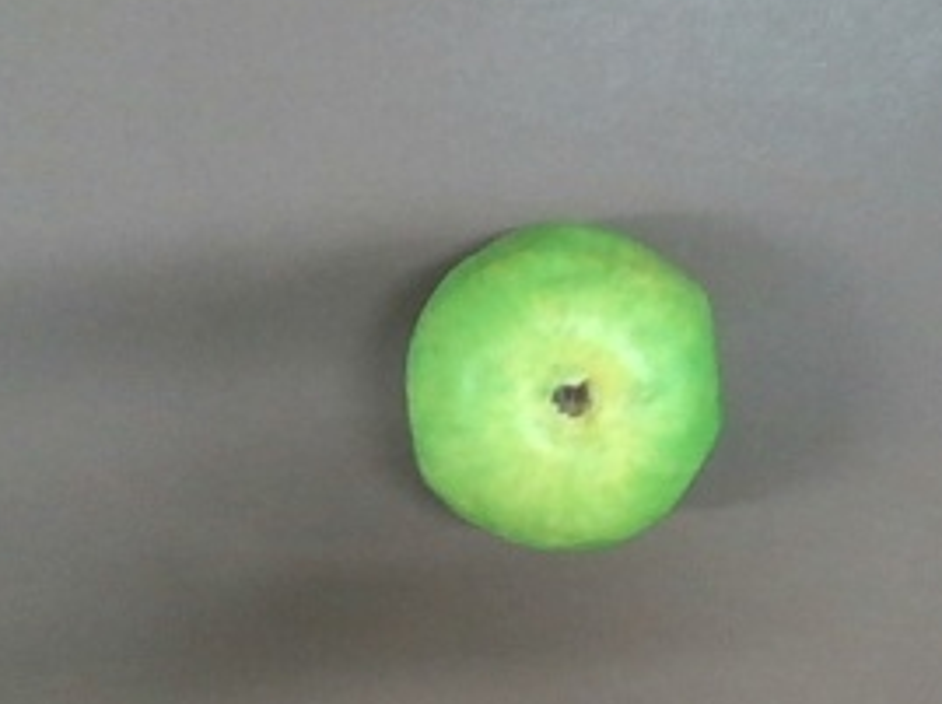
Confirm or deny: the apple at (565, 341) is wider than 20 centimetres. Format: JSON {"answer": false}
